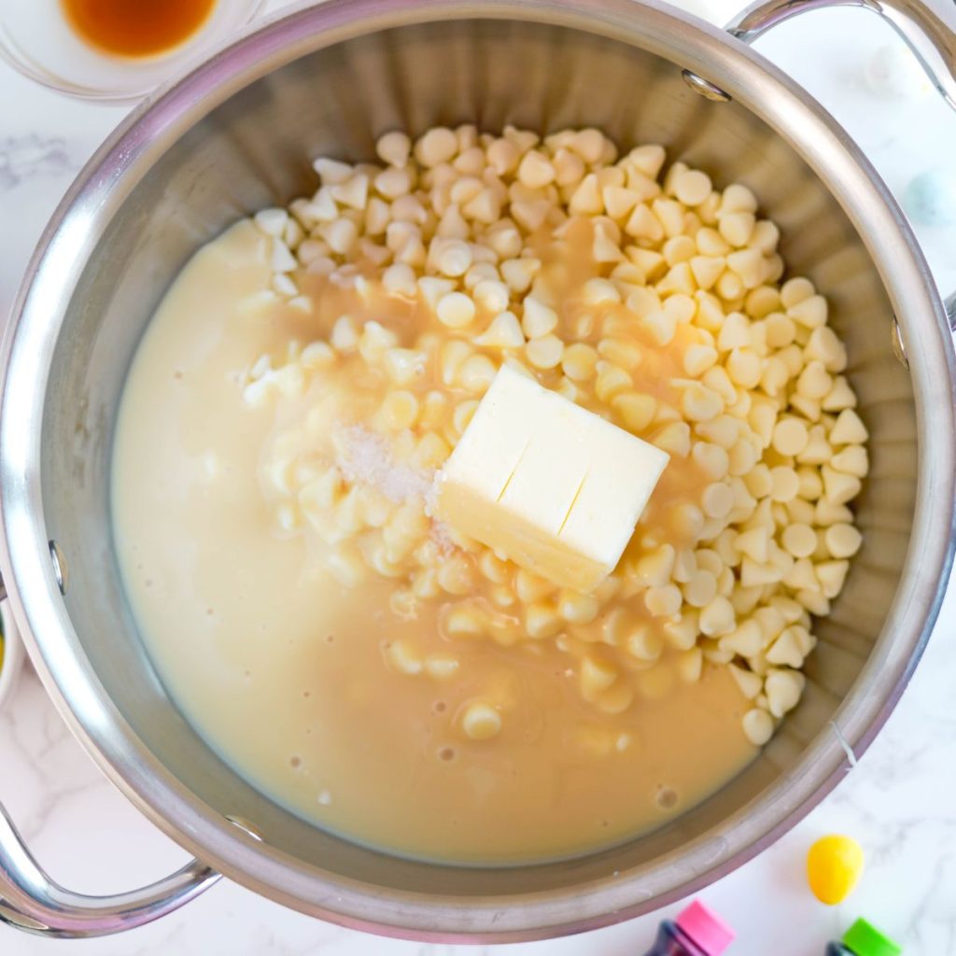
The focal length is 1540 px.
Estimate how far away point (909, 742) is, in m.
0.398
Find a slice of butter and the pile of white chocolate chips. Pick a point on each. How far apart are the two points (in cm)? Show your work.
Slice of butter: pixel (548, 482), depth ~ 35.6 cm
Pile of white chocolate chips: pixel (597, 342), depth ~ 39.1 cm
Gap in the image plane ~ 3.8 cm
Depth gap = 39.1 - 35.6 = 3.5 cm
Straight-line distance = sqrt(gap in the image plane**2 + depth gap**2) = sqrt(3.8**2 + 3.5**2) = 5.2 cm
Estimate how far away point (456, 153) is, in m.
0.407
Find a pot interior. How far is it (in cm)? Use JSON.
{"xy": [276, 174], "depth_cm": 39.9}
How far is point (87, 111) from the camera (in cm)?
41.3
